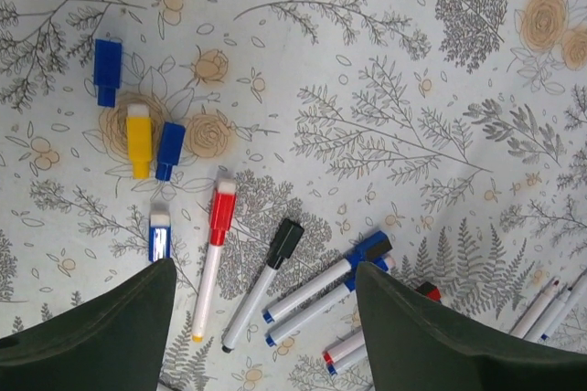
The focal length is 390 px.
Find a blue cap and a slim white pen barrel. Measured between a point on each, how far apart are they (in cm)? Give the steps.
Blue cap: at (173, 133), depth ≈ 21.9 cm
Slim white pen barrel: at (250, 304), depth ≈ 27.2 cm
Offset across the image ≈ 11.4 cm
Depth offset = 27.2 − 21.9 = 5.3 cm
Distance = √(offset across the image² + depth offset²) = √(11.4² + 5.3²) = 12.6 cm
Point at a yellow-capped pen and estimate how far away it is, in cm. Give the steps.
Pixel: (138, 112)
Edge pixels: (138, 103), (141, 178)
Size in pixels = √((141 − 138)² + (178 − 103)²) = 75 px
Physical size ≈ 4.1 cm
Depth = focal length × physical size ÷ size in pixels = 390 × 4.1 ÷ 75 = 21.3 cm
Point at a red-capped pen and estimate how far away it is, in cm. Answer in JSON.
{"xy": [224, 199], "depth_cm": 23.9}
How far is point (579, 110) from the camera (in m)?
0.309
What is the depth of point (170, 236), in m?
0.240
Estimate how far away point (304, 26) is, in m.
0.233
